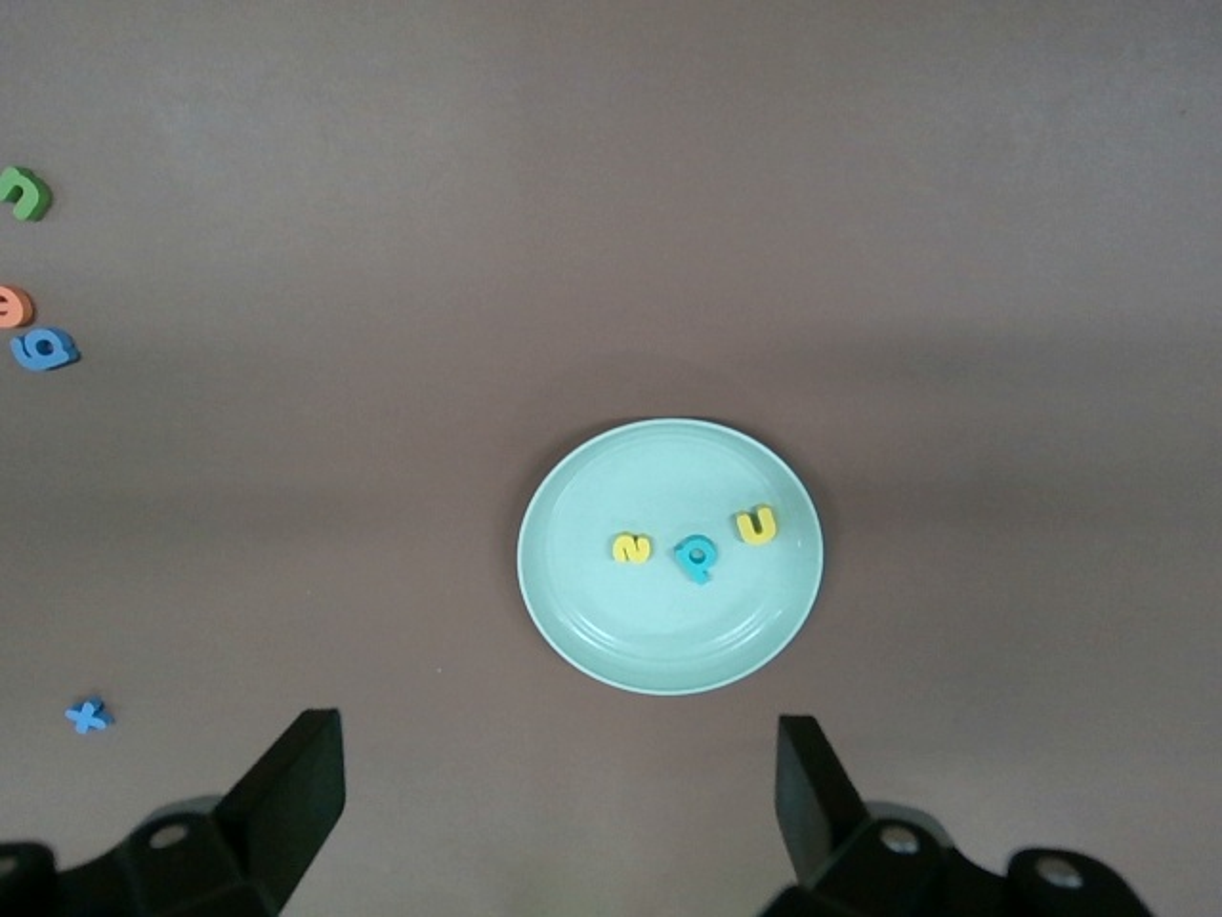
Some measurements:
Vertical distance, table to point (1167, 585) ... 0.0 centimeters
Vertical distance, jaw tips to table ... 32.5 centimeters
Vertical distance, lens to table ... 46.2 centimeters
